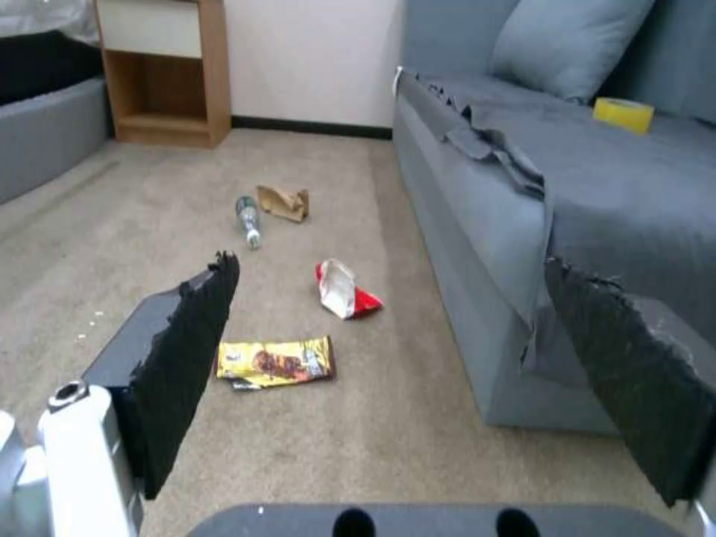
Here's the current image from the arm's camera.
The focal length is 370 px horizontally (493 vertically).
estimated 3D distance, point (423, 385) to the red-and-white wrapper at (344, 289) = 0.228 m
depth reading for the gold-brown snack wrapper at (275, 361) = 0.658 m
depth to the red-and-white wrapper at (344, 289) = 0.780 m
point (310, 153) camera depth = 1.615 m
